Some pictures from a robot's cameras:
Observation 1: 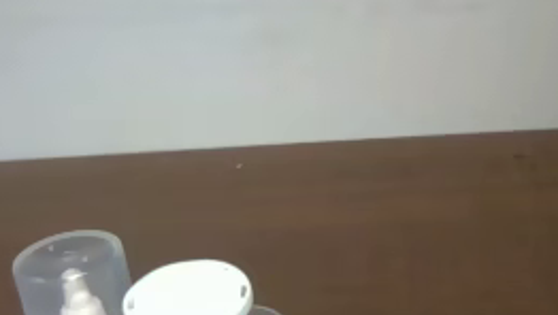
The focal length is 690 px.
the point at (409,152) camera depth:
0.600 metres
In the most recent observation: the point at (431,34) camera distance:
0.593 metres
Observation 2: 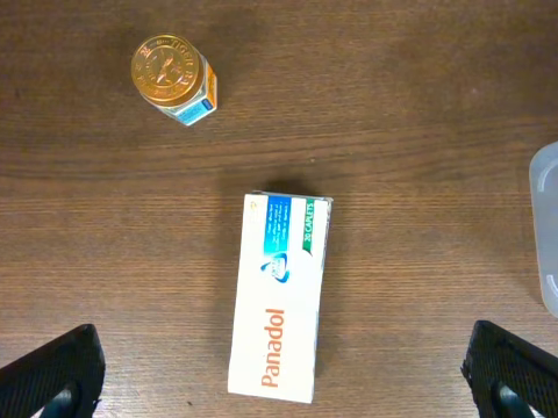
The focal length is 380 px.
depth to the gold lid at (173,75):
0.210 metres
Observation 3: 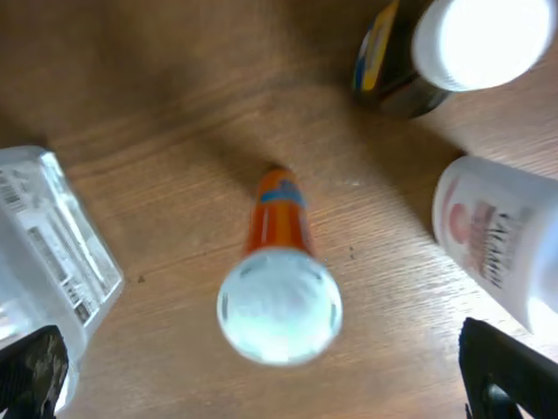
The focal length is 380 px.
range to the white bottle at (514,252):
0.156 metres
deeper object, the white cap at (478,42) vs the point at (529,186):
the point at (529,186)
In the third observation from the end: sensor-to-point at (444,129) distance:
0.625 metres
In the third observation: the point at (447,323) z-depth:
0.261 metres
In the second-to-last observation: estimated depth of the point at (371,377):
0.245 metres
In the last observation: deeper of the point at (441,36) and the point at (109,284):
the point at (109,284)
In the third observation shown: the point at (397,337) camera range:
0.264 metres
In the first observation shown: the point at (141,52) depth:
0.627 metres
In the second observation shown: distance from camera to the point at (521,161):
0.245 metres
